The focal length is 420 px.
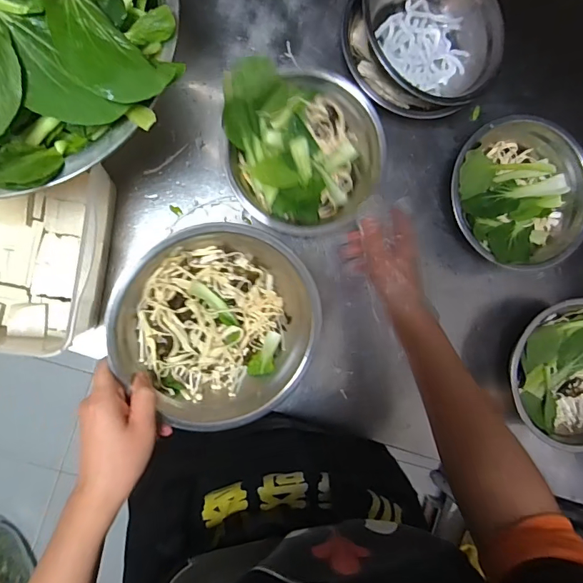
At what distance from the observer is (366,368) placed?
60.6 cm

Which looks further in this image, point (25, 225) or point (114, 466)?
point (25, 225)

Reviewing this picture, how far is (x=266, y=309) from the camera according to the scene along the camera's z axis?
1.466ft

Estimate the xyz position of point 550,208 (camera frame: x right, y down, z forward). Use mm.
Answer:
(346, -111, 570)

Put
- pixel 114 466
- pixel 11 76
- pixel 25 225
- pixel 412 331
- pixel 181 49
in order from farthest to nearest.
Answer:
1. pixel 181 49
2. pixel 25 225
3. pixel 412 331
4. pixel 114 466
5. pixel 11 76

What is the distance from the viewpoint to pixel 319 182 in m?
0.531

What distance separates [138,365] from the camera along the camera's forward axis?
395mm

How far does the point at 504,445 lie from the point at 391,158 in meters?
0.376

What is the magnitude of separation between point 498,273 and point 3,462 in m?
1.456

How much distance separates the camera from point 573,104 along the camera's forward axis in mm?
664

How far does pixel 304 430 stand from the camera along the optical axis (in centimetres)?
50.1

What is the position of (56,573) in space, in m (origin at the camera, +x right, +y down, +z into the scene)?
(-0.176, 0.211, 0.314)

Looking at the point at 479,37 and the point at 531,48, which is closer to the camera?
the point at 479,37

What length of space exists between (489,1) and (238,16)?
31.2 cm

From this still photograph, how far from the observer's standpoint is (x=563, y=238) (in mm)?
564

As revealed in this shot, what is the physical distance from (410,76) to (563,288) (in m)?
0.385

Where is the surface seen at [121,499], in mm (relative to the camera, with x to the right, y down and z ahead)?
(-137, 167, 337)

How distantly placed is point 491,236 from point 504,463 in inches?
11.72

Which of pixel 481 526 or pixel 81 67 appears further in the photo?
pixel 481 526

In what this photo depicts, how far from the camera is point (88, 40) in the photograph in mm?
294

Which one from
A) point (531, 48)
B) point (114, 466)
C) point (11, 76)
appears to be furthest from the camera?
point (531, 48)

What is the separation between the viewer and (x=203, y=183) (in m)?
0.537

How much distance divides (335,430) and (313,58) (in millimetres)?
486
